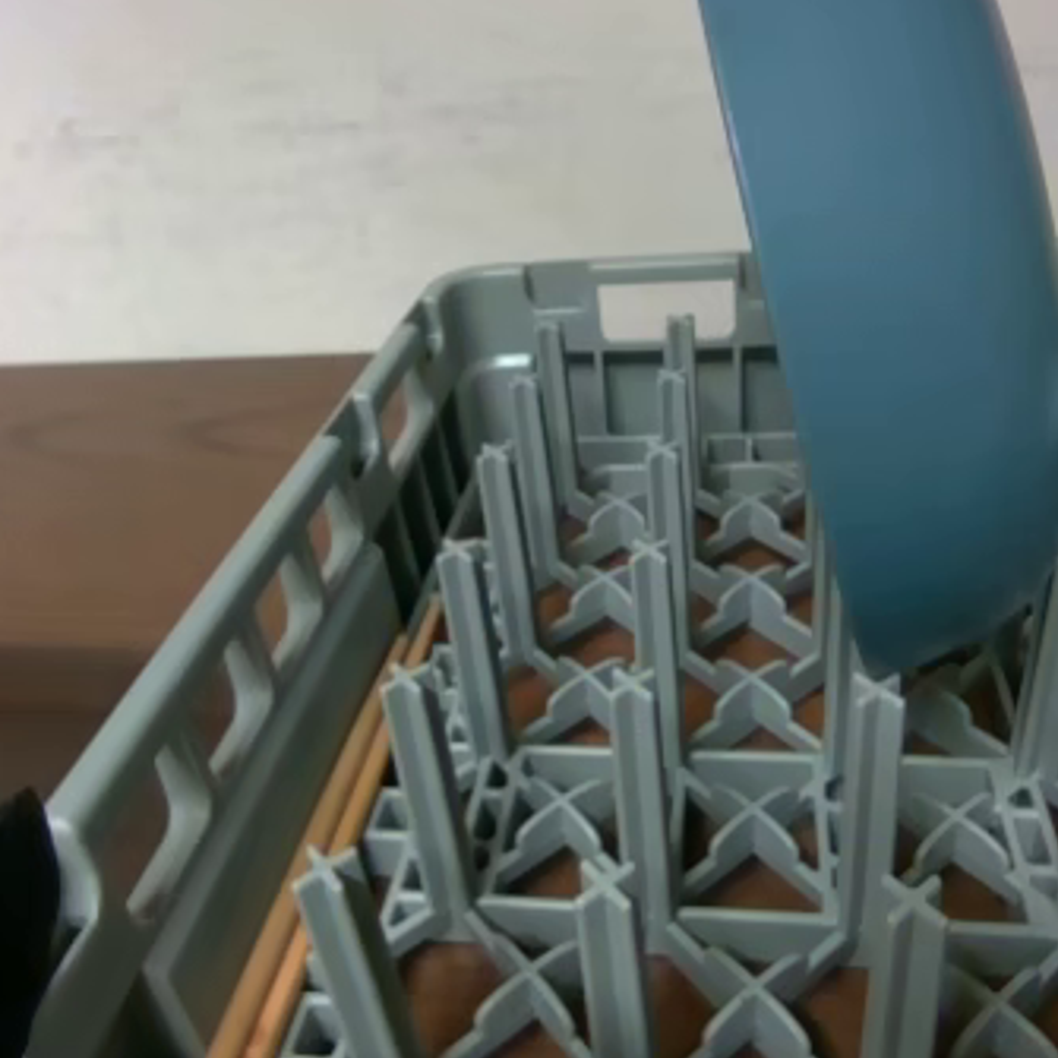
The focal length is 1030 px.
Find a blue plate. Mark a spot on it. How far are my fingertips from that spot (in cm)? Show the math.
Where the fingertips would meet: at (572, 873), depth ≈ 9.5 cm
Blue plate: at (860, 58), depth ≈ 16.5 cm
Forward = object depth - fingertip depth = 16.5 - 9.5 = 7.0 cm
Right of the fingertips ≈ 4.6 cm
Down from the fingertips ≈ -10.5 cm
Straight-line distance = √(forward² + right² + down²) = √(7.0² + 4.6² + (-10.5)²) = 13.4 cm
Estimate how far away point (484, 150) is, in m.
0.580
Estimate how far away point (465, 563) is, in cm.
30.3
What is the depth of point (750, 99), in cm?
16.7
